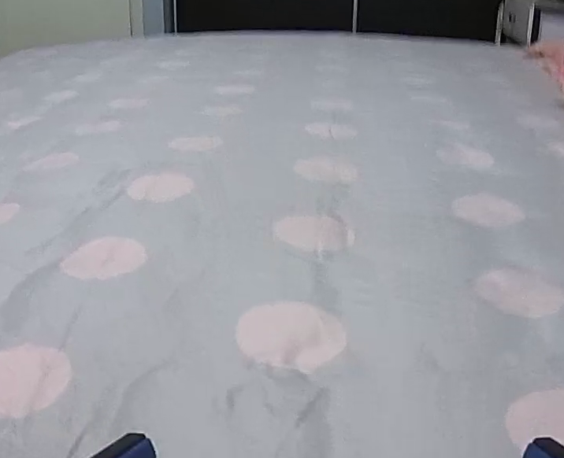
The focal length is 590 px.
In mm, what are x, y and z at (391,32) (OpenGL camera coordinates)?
(441, 834, -2351)

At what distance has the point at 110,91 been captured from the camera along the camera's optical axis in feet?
3.349

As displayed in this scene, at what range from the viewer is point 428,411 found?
1.020 ft

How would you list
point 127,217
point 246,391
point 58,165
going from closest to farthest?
point 246,391 → point 127,217 → point 58,165

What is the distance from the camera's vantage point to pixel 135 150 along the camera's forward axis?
72.2 cm

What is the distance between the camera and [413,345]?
14.40 inches

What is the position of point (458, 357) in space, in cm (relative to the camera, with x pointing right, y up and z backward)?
(11.1, -8.1, -35.4)

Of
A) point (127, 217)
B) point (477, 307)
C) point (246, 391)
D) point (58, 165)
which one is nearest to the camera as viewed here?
point (246, 391)

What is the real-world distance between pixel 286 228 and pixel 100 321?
0.190 metres

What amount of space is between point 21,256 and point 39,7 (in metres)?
2.293

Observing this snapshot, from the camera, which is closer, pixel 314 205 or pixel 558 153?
pixel 314 205

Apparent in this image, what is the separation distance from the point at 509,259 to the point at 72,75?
104.3 centimetres

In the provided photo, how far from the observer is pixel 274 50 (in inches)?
52.27

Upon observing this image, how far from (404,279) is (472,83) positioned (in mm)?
775

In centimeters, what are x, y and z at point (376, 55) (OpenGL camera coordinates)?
(20.8, 40.0, -129.3)

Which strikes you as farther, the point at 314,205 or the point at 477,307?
the point at 314,205

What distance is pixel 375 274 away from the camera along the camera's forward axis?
44.8 cm

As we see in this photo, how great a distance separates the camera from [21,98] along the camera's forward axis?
3.450ft

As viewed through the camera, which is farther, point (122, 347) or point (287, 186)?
point (287, 186)

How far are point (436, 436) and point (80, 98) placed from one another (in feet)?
2.926

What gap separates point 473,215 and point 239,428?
1.114 ft

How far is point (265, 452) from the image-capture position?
28.5cm

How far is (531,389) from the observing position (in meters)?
0.324
